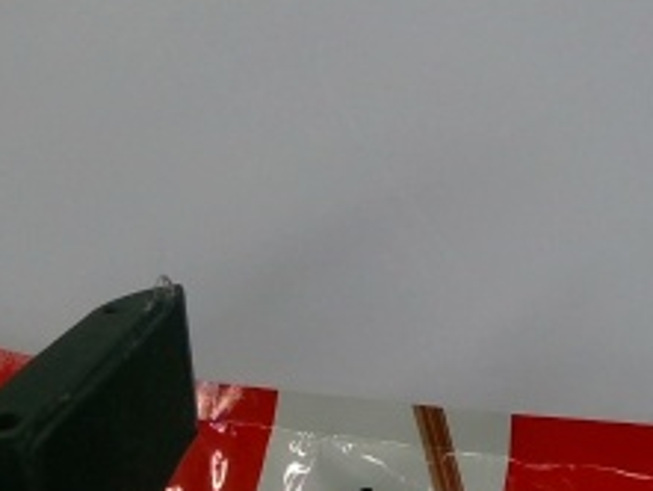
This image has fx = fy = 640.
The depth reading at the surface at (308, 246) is 0.202 meters.
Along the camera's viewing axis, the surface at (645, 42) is 0.233 meters out.
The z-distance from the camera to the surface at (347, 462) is 0.148 meters.
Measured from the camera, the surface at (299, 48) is 0.264 meters away.
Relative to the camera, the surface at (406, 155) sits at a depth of 0.219 meters.
